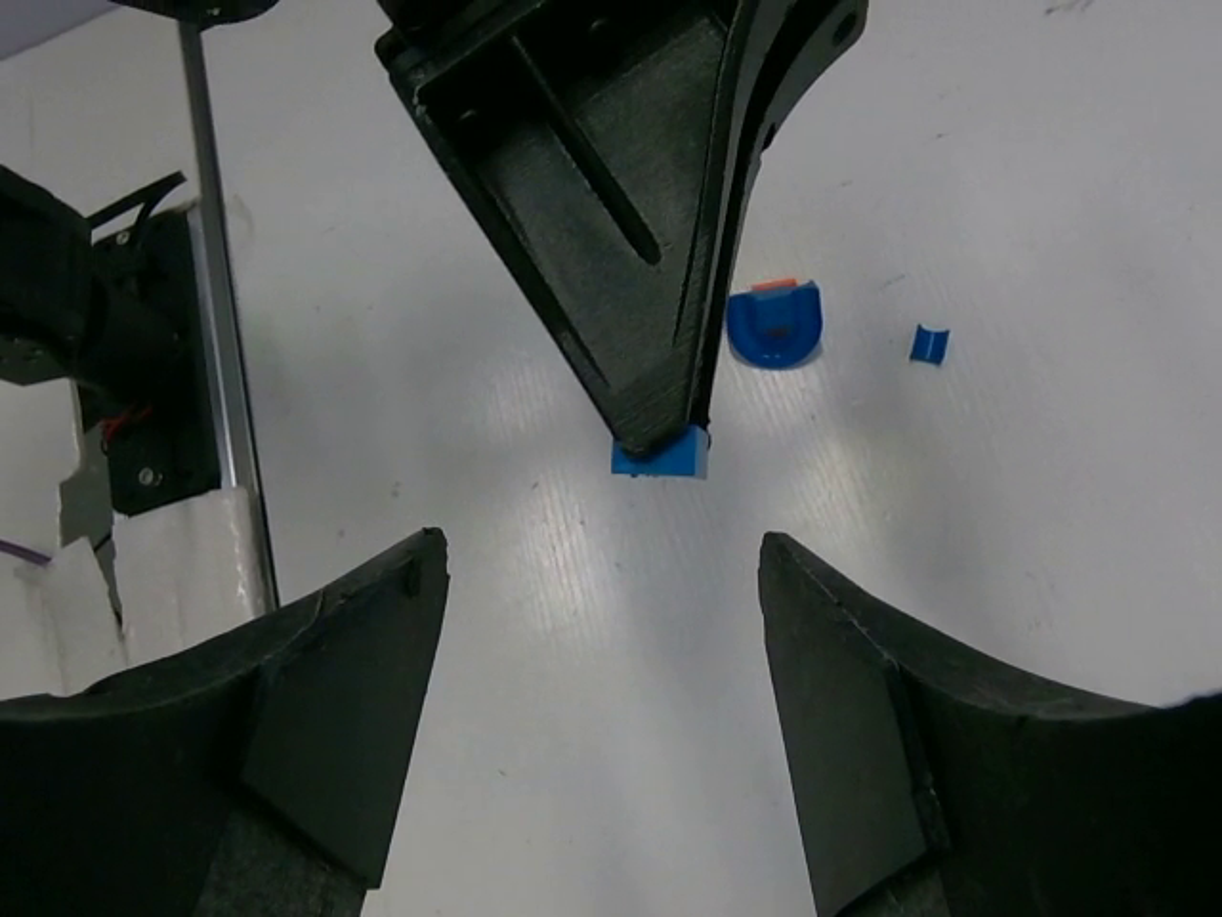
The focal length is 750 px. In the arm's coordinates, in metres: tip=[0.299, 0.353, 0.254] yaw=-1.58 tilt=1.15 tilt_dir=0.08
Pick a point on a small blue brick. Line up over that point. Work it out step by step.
Small blue brick: pixel (659, 455)
Where the gripper would land: (716, 613)
Offset right in the picture ≈ 0.014 m (as if seen from straight overhead; perspective puts the point's pixel left of the landing spot)
Offset up in the picture ≈ 0.016 m
Picture right, in the arm's axes = (cos(yaw), sin(yaw)) = (cos(-1.58), sin(-1.58)) = (-0.009, -1.000)
Picture up, in the arm's axes = (-sin(yaw), cos(yaw)) = (1.000, -0.009)
Move = offset right · picture right + offset up · picture up = 0.014 · (-0.009, -1.000) + 0.016 · (1.000, -0.009) = (0.016, -0.014) m
Goal = tip + move = (0.299, 0.353) + (0.016, -0.014) = (0.315, 0.339) m
Distance to move = √(0.016² + (-0.014)²) = 0.021 m
Lined up already (within 0.02 m)? 0.021 ≥ 0.02, so no
